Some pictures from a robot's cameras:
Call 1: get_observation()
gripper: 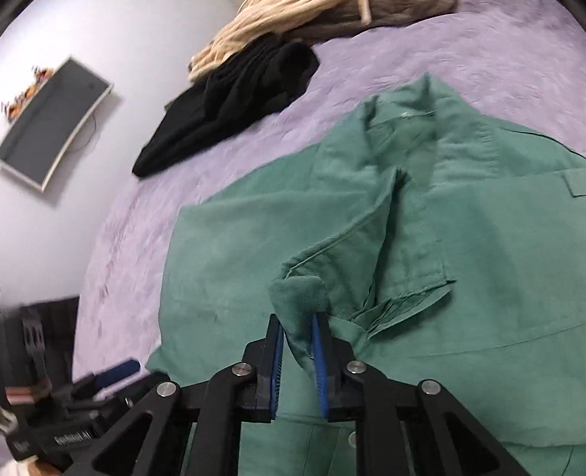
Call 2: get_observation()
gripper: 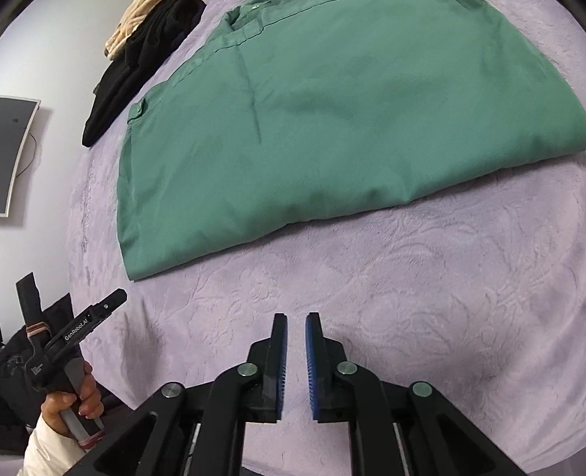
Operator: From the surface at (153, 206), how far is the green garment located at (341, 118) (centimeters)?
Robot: about 22 centimeters
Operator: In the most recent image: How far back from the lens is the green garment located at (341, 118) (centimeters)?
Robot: about 14 centimeters
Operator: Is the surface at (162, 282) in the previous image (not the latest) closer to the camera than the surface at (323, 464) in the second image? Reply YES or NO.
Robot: NO
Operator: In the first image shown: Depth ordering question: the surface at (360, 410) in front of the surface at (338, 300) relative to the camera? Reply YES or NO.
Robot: YES
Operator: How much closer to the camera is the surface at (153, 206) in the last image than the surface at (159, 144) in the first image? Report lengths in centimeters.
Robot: 20 centimeters
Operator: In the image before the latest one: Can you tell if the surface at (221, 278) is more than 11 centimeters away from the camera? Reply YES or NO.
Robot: YES
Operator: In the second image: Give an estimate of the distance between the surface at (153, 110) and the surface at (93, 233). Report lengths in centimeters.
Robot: about 35 centimeters
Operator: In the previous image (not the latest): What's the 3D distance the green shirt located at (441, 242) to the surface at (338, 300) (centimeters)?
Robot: about 9 centimeters
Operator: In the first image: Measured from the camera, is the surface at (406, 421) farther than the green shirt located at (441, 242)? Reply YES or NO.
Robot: NO
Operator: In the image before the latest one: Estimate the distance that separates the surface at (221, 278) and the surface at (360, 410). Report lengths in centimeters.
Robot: about 21 centimeters
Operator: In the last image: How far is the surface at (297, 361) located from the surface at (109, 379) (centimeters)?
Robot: about 52 centimeters
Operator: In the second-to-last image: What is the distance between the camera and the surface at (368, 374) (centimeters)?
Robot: about 7 centimeters
